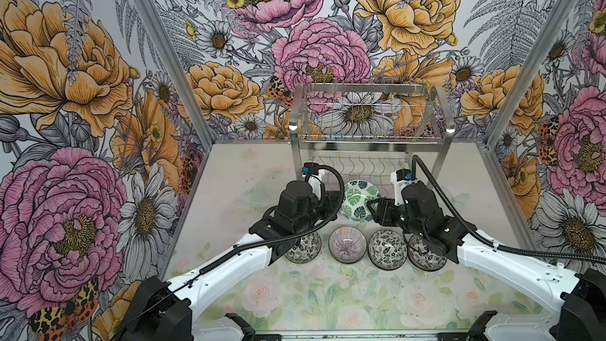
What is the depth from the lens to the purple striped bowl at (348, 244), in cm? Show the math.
True span: about 11.3 cm
Edges: (334, 258), (361, 231)
Apparent span = sqrt((361 - 334)^2 + (258 - 231)^2) = 38 px
Focal length: about 300 px
Distance = focal length * true span / apparent span = 300 * 11.3 / 38 = 89.2 cm
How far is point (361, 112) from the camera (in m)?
1.157
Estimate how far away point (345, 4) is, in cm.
86.7
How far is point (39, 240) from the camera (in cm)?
55.2
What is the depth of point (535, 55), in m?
0.963
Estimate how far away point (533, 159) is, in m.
1.018
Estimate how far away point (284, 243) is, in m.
0.596
